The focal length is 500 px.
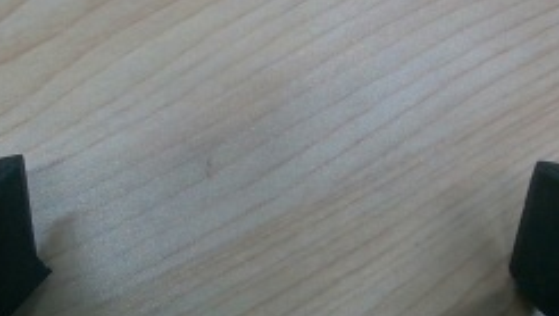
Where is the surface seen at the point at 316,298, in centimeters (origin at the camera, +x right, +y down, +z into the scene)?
(0.7, 2.7, 9.6)

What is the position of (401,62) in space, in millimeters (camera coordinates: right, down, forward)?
(29, -23, 121)

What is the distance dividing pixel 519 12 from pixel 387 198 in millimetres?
65

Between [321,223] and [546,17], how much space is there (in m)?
0.082

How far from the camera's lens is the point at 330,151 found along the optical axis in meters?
0.109

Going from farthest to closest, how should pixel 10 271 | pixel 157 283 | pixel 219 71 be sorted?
1. pixel 219 71
2. pixel 157 283
3. pixel 10 271

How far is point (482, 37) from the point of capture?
5.00 inches

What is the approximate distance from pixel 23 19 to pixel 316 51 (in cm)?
7.2

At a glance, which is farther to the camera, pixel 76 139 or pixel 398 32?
pixel 398 32

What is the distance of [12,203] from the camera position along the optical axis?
0.240 feet

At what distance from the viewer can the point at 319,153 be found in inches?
4.28

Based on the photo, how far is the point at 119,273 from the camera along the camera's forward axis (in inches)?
3.67

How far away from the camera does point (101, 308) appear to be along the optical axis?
9.0cm

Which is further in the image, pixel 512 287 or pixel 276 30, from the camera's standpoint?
pixel 276 30

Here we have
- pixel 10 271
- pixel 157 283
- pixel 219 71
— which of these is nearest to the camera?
pixel 10 271

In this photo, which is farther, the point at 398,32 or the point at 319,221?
the point at 398,32

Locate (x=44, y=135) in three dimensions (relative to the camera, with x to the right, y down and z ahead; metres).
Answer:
(-0.052, -0.005, 0.104)

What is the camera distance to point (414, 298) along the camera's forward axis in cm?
9.8

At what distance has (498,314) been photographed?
3.87 inches

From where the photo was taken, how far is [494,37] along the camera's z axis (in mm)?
127

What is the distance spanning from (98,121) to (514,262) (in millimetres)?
90

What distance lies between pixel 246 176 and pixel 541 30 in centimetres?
8.4

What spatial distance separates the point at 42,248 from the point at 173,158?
0.106 feet
